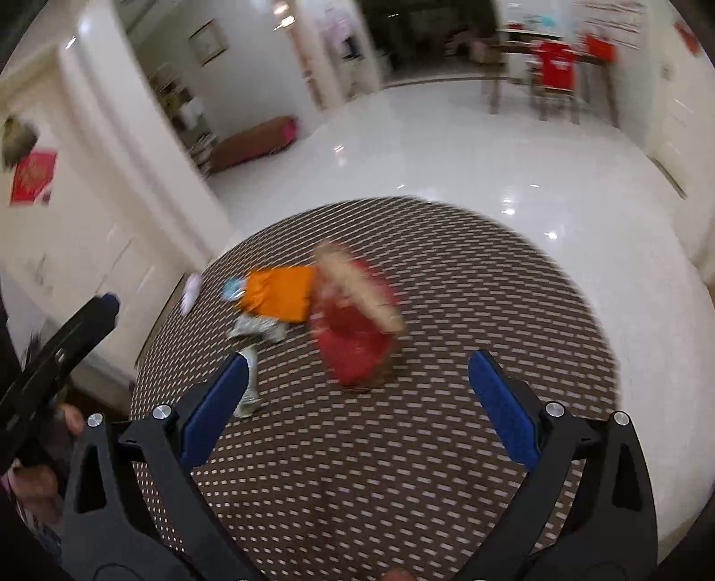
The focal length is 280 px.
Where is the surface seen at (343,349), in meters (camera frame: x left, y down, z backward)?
(0.012, 0.057, -0.223)

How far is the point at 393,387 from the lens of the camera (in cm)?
20.9

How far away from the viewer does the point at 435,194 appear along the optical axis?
1.57 metres

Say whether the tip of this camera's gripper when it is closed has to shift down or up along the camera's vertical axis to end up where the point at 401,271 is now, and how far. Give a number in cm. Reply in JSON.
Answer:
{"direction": "up", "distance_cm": 4.5}

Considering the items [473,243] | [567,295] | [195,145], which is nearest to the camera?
[567,295]

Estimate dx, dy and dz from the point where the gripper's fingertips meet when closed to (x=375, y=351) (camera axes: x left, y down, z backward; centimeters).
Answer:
(-1.3, 2.0, -8.4)

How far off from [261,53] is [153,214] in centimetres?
243.6

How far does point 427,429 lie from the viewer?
0.18 m

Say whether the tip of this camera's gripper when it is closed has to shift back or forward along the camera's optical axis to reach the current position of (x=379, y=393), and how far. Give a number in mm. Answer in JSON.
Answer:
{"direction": "forward", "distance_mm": 80}

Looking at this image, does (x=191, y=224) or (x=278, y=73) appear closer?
(x=191, y=224)

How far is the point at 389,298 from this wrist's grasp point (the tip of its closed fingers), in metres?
0.08

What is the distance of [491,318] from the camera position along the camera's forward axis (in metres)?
0.22

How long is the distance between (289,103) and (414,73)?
252.2 cm

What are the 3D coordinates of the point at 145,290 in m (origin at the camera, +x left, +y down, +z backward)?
(1.519, 0.078, -1.550)

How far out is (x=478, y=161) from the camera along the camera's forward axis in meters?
1.68

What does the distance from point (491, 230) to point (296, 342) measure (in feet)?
0.78

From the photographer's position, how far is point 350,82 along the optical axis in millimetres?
3672

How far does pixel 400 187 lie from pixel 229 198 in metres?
1.78

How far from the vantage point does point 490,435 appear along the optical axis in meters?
0.16

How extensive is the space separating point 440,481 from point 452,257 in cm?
20.9

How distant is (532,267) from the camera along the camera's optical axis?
23.1cm

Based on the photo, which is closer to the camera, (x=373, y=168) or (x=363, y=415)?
(x=363, y=415)

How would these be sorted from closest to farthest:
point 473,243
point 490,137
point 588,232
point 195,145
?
point 473,243 → point 588,232 → point 490,137 → point 195,145

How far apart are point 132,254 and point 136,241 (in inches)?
3.71

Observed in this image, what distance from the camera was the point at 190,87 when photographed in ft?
8.38

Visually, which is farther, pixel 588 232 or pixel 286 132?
pixel 286 132

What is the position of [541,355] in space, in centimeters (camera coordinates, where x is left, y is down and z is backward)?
(-14.7, 6.0, -18.1)
